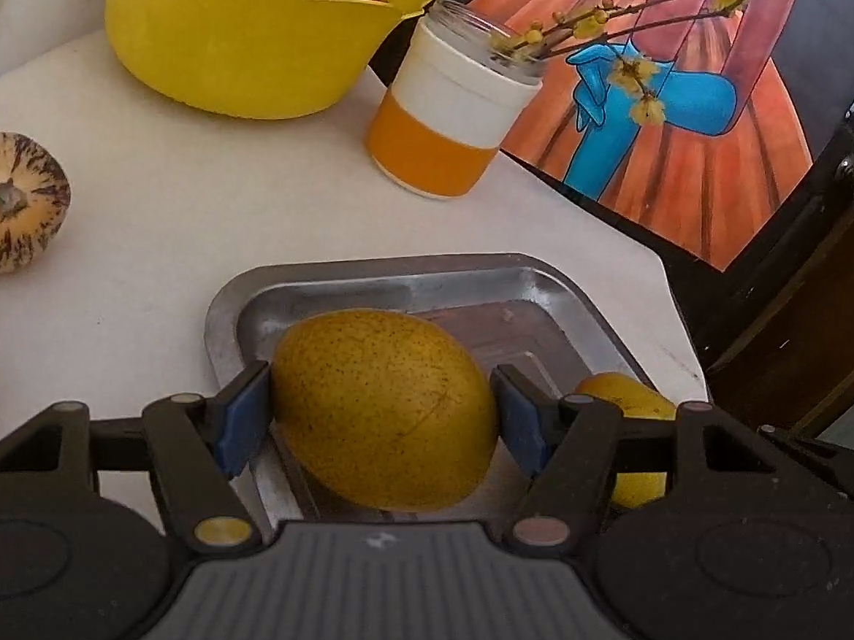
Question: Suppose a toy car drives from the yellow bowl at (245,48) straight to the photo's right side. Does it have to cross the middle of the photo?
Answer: Yes

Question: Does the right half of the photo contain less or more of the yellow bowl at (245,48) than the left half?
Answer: Less

